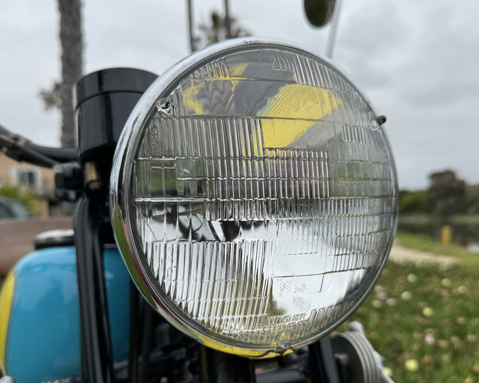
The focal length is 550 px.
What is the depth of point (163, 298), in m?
0.310
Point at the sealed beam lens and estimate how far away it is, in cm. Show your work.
Location: (253, 197)
Edge pixels: (245, 42), (263, 354)
Size in pixels = sqrt((263 - 245)**2 + (354 - 42)**2) = 313 px
Real size ~ 18.2 cm
Distance = focal length * real size / size in pixels = 550 * 18.2 / 313 = 32.0 cm
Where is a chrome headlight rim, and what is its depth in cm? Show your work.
Location: (124, 195)
Edge pixels: (179, 62), (201, 341)
Size in pixels = sqrt((201 - 179)**2 + (341 - 62)**2) = 280 px
Real size ~ 15.8 cm
Distance = focal length * real size / size in pixels = 550 * 15.8 / 280 = 31.0 cm
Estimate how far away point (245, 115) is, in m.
0.316
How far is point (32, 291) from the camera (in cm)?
44.3
